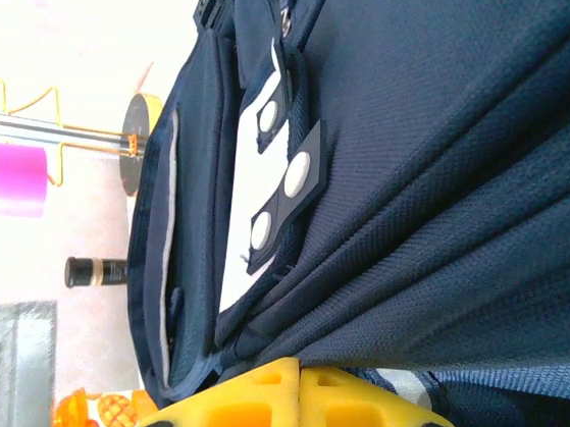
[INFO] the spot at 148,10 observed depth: 527 mm
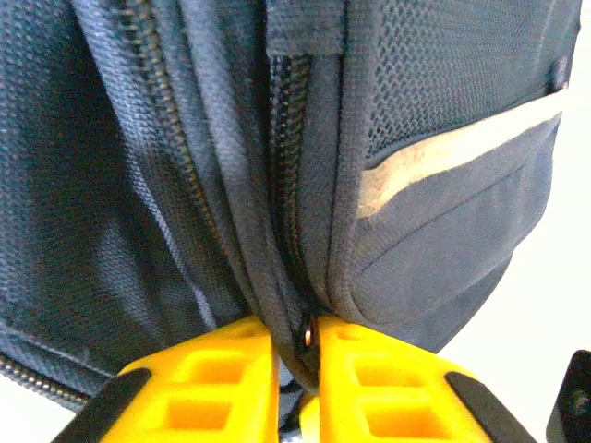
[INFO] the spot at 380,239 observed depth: 103 mm
